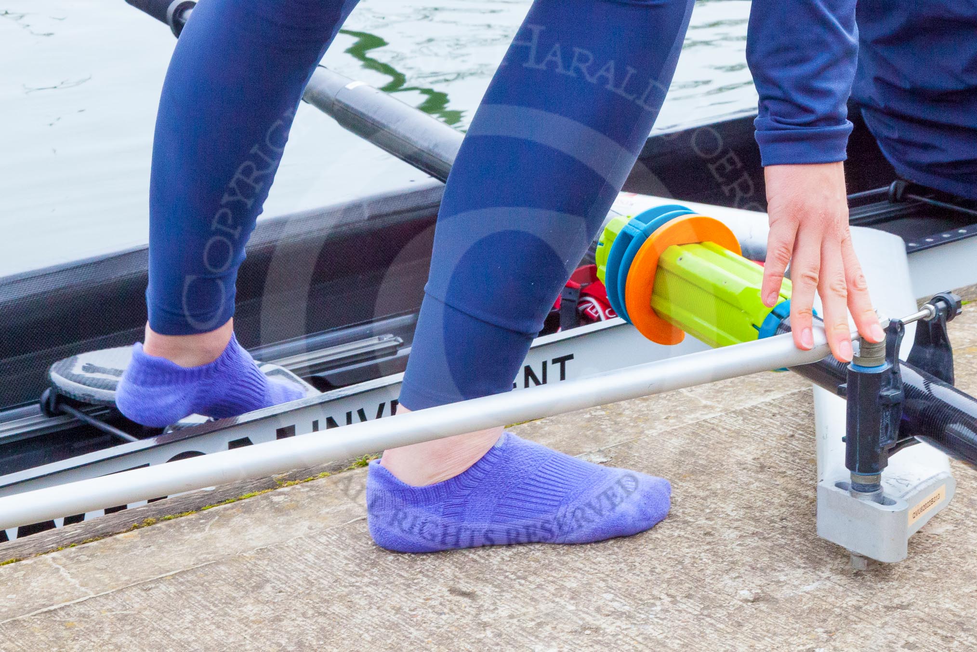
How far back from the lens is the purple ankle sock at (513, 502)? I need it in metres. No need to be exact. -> The camera is separated from the purple ankle sock at (513, 502) by 1.15 metres.
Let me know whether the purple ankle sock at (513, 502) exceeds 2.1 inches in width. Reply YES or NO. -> YES.
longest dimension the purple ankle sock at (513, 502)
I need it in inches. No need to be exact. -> Physically, the purple ankle sock at (513, 502) is about 9 inches in length.
